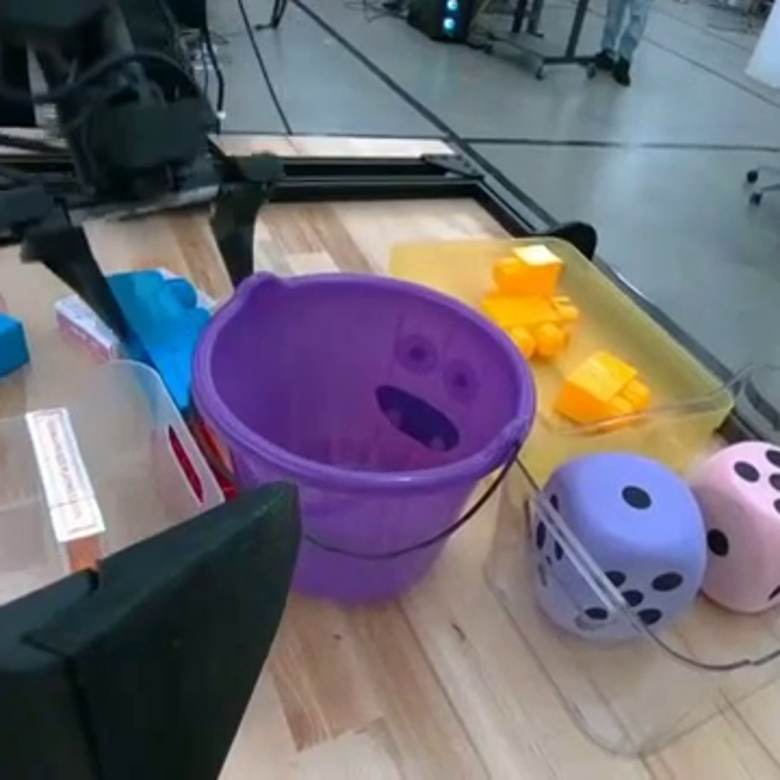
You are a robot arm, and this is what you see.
Input: If columns are counted from the image's left edge, is the purple die at (616, 495)'s column number minus the pink die at (757, 486)'s positive or negative?
Output: Negative
Input: If a robot asked for the rightmost of the purple die at (616, 495) and the pink die at (757, 486) picked the purple die at (616, 495), did it make a mistake?
Output: Yes
